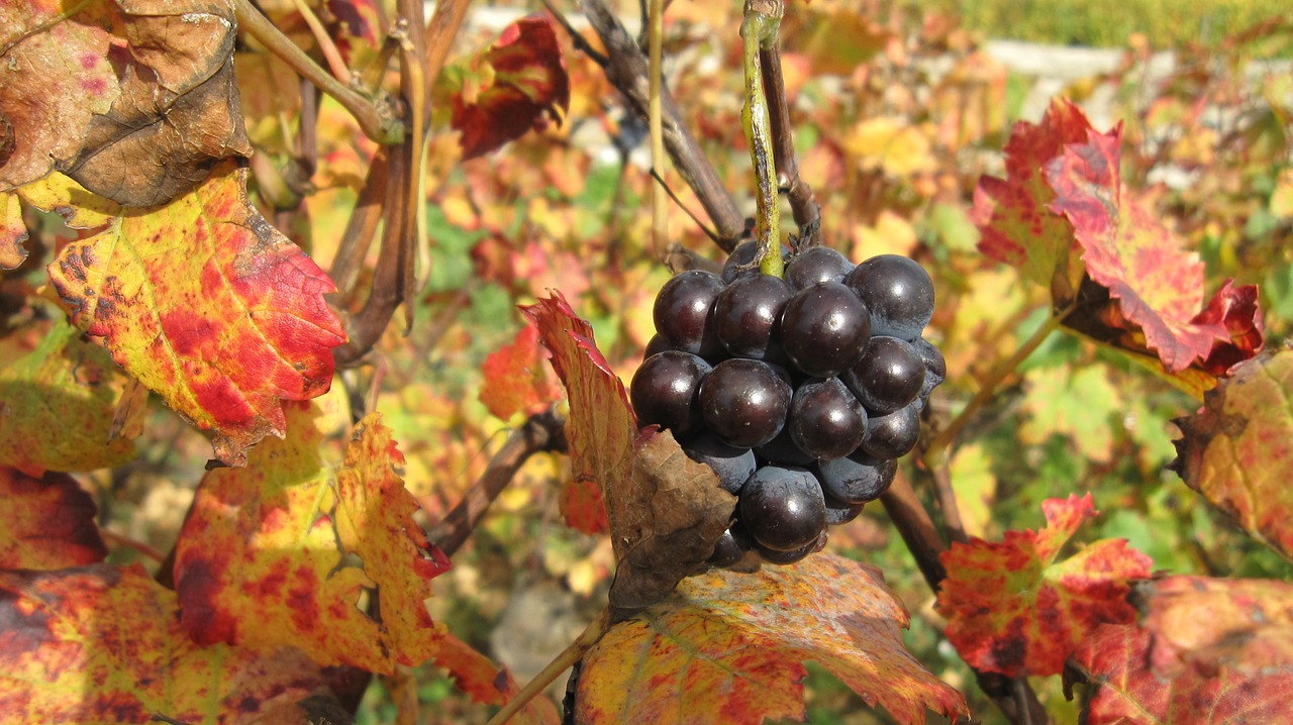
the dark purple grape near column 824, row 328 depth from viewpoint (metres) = 0.148
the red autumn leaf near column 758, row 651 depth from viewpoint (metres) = 0.153
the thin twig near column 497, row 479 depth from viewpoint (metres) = 0.225
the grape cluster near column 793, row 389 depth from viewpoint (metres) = 0.160
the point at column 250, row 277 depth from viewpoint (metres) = 0.152
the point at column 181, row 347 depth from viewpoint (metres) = 0.155
